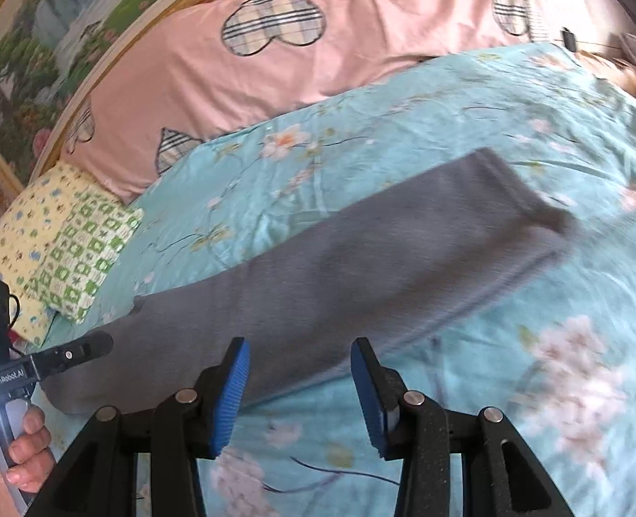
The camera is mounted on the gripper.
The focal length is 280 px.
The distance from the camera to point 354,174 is 29 centimeters.
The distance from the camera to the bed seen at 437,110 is 31 centimeters.
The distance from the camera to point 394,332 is 15 centimeters.
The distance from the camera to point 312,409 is 15 centimeters.
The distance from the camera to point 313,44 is 43 centimeters.
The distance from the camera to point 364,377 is 9 centimeters.
